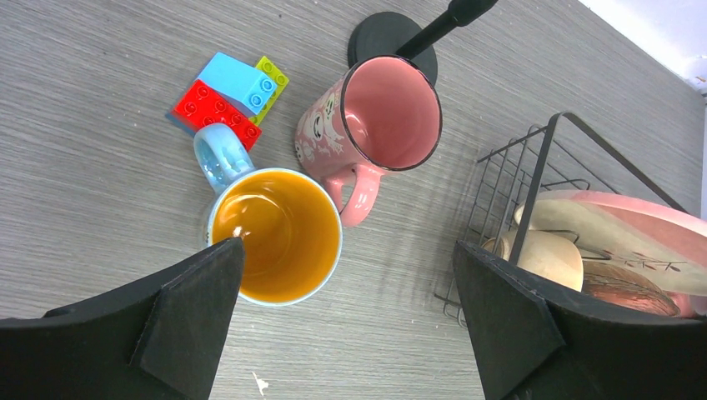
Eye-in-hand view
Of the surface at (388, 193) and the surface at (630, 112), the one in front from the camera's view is the surface at (388, 193).
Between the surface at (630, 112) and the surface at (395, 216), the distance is 20.2 inches.
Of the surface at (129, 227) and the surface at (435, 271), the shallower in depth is the surface at (129, 227).
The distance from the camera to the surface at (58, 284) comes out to 10.3 inches.
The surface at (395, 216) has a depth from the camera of 15.4 inches.
